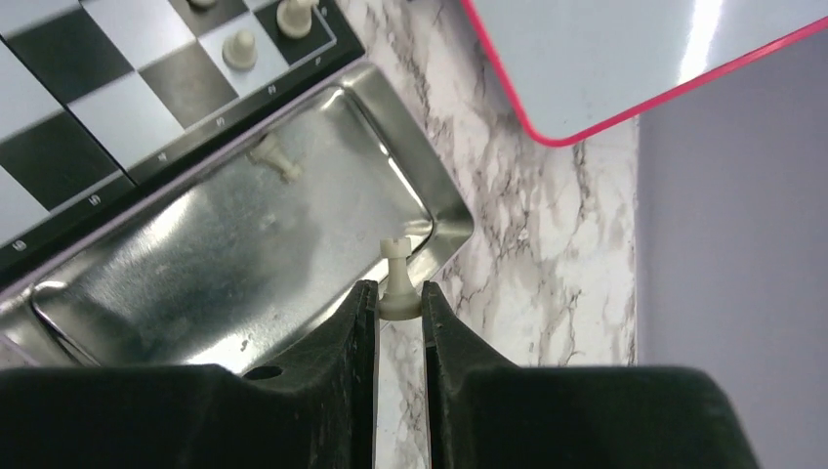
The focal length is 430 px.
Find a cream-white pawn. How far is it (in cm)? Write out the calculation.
Location: (400, 298)
Edge pixels: (395, 239), (400, 320)
Apparent size = sqrt((400 - 395)^2 + (320 - 239)^2) = 81 px
Physical size: about 2.8 cm
Distance from the camera = focal length * physical size / apparent size = 430 * 2.8 / 81 = 14.9 cm
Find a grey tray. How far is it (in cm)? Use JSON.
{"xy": [220, 271], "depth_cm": 22.3}
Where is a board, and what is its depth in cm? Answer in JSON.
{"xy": [125, 97], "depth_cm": 18.9}
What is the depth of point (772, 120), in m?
0.33
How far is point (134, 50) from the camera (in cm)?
19.0
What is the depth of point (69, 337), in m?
0.19
